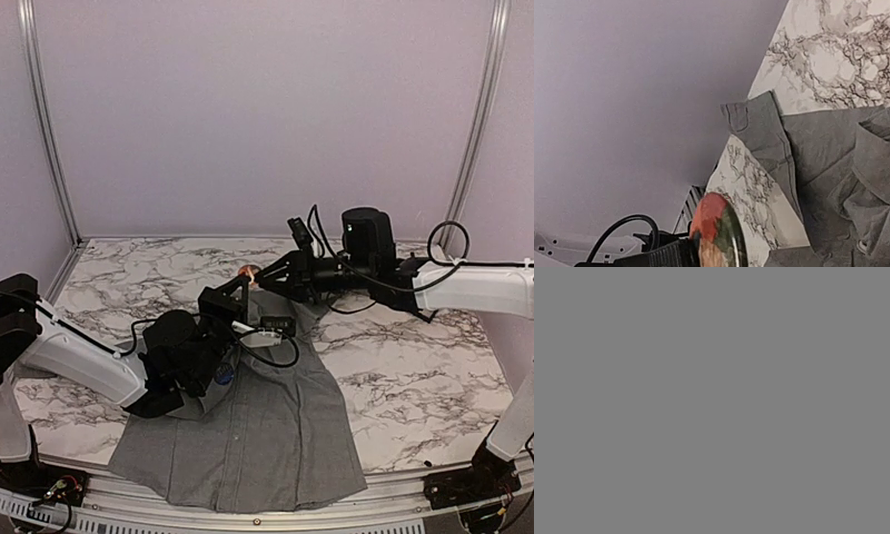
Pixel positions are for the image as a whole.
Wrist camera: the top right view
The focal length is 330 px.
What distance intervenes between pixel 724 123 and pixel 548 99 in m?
0.383

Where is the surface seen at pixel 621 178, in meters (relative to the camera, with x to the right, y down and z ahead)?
(-0.203, 0.099, 0.722)

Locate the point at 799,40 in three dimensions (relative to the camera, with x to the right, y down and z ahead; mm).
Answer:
(144, -155, 525)

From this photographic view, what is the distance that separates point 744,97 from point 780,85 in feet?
0.615

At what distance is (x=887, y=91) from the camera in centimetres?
32.8

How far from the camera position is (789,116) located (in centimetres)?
49.1

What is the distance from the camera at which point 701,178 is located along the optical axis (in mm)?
775

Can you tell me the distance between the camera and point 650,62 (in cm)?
65.3

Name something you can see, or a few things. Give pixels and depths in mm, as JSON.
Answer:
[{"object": "brooch", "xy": [721, 257], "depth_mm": 88}]

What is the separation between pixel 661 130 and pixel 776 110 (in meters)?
0.285

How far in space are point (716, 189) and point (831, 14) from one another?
0.396 m

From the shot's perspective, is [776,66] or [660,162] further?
[660,162]

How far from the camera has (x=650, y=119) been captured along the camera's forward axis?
69.4 centimetres

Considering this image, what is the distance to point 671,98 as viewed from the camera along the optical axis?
69.1 cm

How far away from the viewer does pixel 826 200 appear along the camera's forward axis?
371mm

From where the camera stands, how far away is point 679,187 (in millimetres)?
768

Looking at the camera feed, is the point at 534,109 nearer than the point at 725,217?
No

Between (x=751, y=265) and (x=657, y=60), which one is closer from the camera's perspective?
(x=751, y=265)
